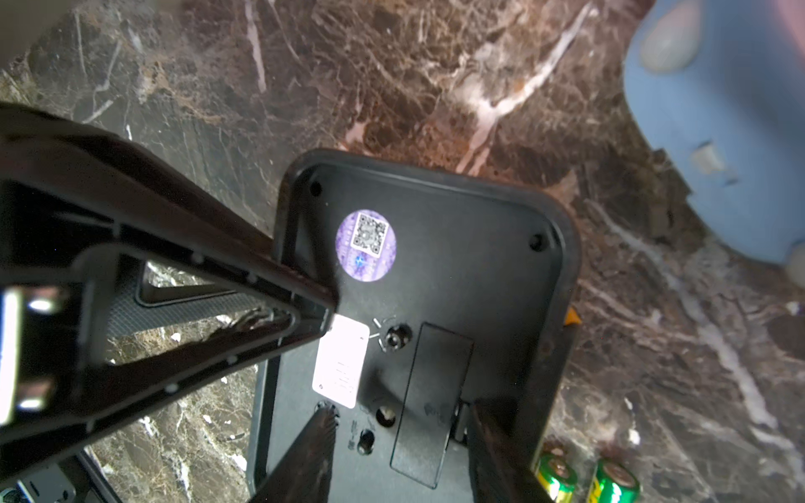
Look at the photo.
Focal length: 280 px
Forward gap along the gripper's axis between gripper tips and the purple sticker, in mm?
27 mm
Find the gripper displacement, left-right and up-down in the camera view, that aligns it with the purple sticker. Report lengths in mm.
left by 12 mm / up by 50 mm
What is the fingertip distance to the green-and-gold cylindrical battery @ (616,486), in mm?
86 mm
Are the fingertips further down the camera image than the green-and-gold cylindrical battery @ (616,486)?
no
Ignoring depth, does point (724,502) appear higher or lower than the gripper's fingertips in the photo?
lower
